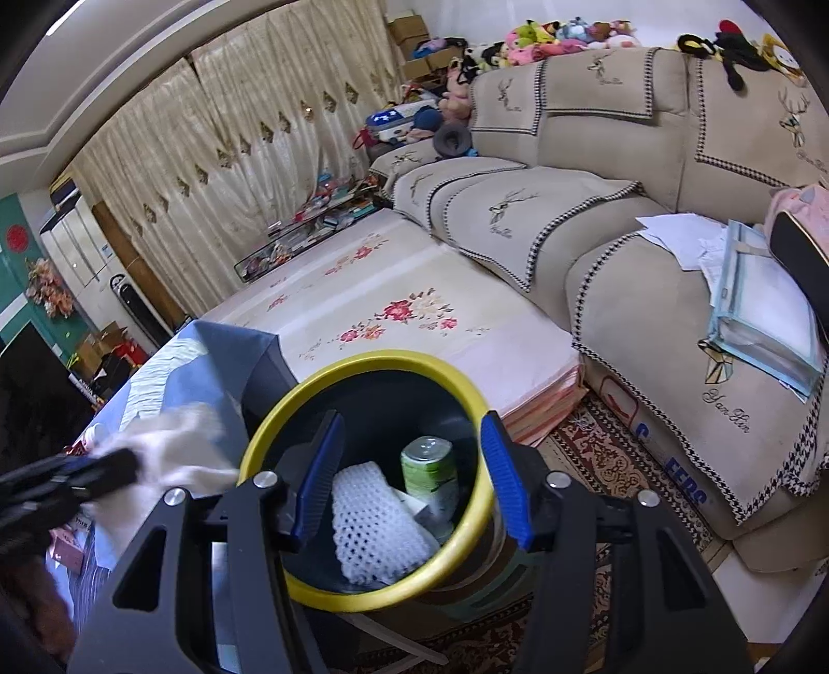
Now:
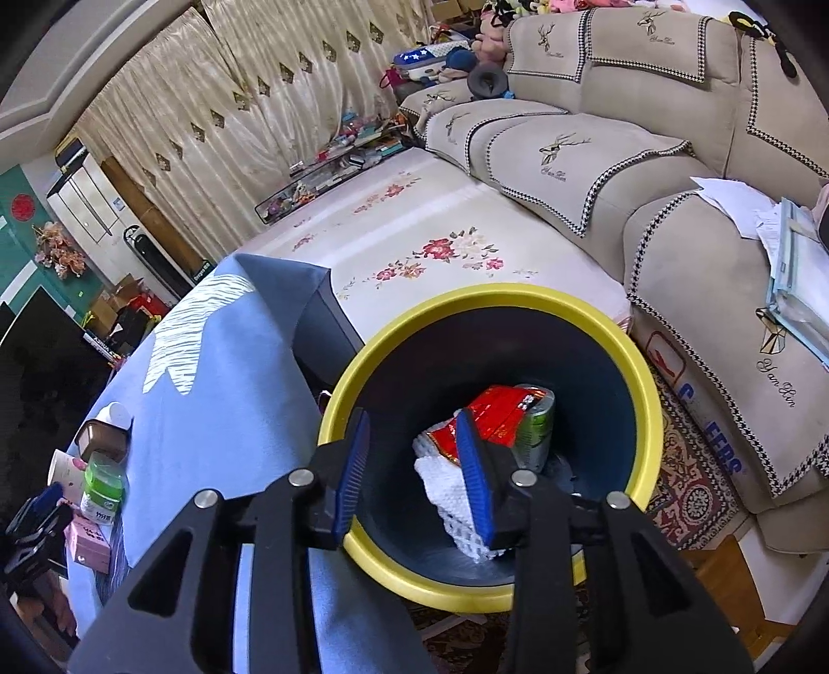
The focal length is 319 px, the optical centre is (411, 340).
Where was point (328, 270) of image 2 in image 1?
[275, 336]
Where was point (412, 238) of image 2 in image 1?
[375, 300]
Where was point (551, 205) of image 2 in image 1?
[499, 261]
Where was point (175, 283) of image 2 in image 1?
[158, 335]
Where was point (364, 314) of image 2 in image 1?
hidden
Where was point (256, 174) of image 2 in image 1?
[236, 232]
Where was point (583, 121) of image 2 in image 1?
[536, 174]
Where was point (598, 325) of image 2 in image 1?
[455, 383]
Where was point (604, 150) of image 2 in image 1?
[550, 203]
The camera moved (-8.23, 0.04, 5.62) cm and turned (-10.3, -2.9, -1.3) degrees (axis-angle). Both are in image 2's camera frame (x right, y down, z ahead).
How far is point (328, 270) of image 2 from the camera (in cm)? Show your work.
Same point in image 1: (275, 336)
Lens distortion: too large to triangulate
Depth by eye ~ 46.9 cm
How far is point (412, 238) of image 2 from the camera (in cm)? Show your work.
Same point in image 1: (375, 300)
Lens distortion: small
Without the rotation = (375, 300) rotated by (10.3, 2.9, 1.3) degrees = (392, 239)
Disparity in x = 392 - 412 = -20 px
Pixels from centre = 392 - 411 = -19 px
Depth = (focal length * move right - pixels from centre * move ahead) / disparity = (319 * (-8.23) - (-19) * 5.62) / (-20) = (-2625.37 - (-106.78)) / (-20) = -2518.59 / (-20) = 125.9 cm
